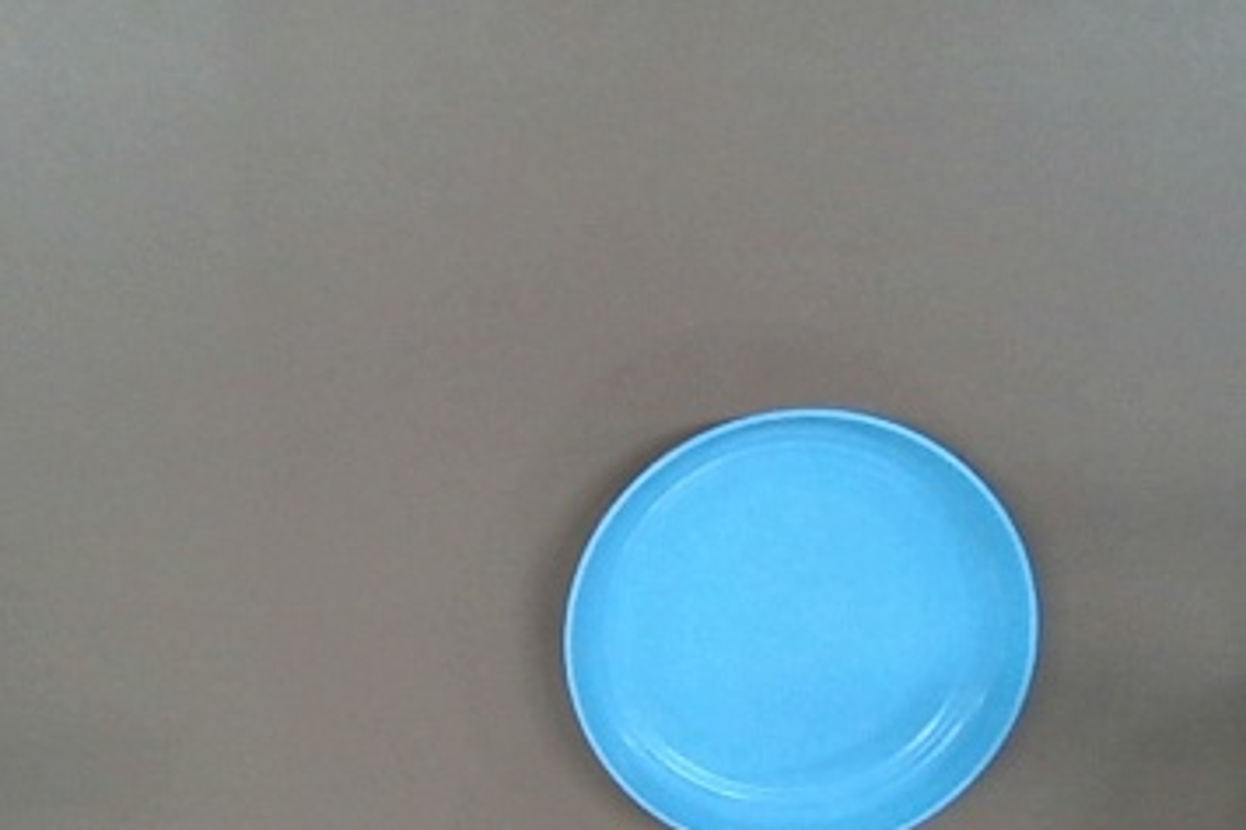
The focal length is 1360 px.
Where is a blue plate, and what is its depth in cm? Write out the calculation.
Position in the image: (806, 597)
Opposite edges: (568, 633), (1037, 633)
Span in the image = 1037 - 568 = 469 px
Physical span ≈ 20.0 cm
Distance = focal length × physical span / span in the image = 1360 × 20.0 / 469 = 58.0 cm
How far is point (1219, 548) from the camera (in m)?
0.58
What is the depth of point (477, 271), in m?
0.56
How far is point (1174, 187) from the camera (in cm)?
54.4
